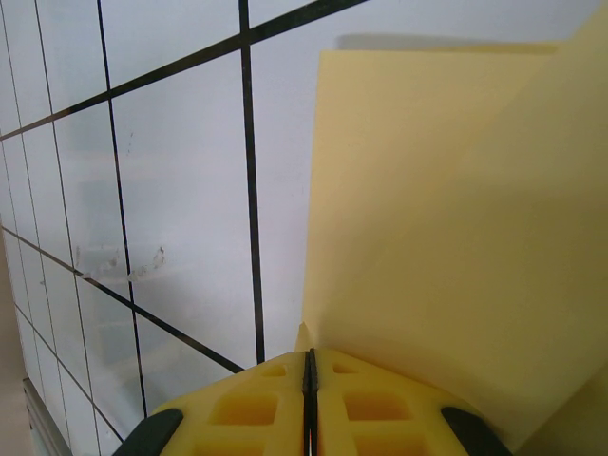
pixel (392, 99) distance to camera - 7 centimetres.
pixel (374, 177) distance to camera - 8 centimetres.
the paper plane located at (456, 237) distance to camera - 6 centimetres.
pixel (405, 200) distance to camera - 7 centimetres.
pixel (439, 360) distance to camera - 7 centimetres.
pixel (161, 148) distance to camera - 14 centimetres.
